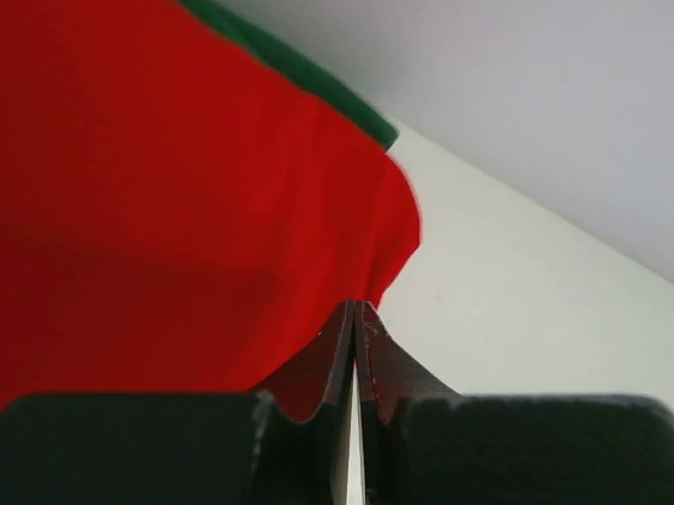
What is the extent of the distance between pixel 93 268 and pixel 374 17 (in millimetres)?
182

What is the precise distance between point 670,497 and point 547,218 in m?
0.407

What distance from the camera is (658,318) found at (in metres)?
0.481

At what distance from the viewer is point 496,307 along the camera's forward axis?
13.50 inches

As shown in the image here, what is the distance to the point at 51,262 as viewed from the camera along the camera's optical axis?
0.171m

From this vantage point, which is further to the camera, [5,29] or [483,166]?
[483,166]

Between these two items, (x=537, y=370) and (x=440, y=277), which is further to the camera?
(x=537, y=370)

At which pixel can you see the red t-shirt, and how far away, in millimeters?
[139, 188], 185 millimeters

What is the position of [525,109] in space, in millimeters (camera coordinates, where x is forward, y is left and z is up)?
(289, -117, 89)

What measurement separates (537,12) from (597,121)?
0.099m

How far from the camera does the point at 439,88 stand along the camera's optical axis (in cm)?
28.8

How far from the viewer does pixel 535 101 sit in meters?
0.279

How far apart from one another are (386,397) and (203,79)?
170 millimetres

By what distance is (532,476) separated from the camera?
1.13 inches

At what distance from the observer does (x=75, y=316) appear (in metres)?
0.172

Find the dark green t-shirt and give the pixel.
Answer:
(363, 124)

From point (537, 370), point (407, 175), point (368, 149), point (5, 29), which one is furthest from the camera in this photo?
point (537, 370)

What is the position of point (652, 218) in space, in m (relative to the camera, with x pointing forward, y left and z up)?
(0.387, -0.270, 0.029)

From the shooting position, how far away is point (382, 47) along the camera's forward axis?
265 millimetres
